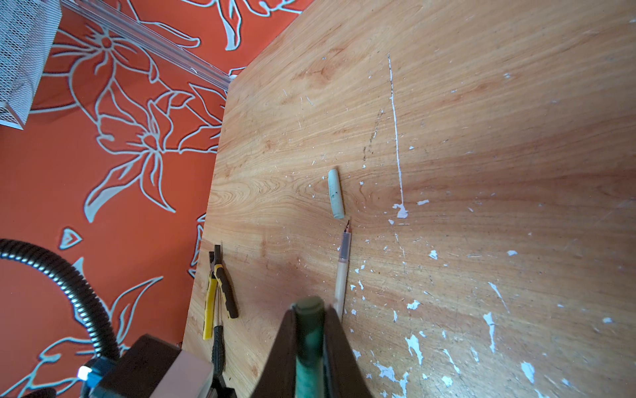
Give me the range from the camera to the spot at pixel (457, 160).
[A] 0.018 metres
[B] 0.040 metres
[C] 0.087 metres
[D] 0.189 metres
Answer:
D
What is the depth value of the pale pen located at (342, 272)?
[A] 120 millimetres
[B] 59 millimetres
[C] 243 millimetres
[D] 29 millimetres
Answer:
C
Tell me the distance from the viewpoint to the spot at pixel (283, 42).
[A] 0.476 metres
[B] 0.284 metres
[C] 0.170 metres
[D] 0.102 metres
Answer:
A
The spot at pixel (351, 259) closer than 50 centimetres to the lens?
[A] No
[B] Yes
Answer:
B
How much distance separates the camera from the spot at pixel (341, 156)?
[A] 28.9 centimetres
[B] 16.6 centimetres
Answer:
A
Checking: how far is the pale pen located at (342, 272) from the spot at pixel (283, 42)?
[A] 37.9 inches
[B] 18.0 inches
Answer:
B
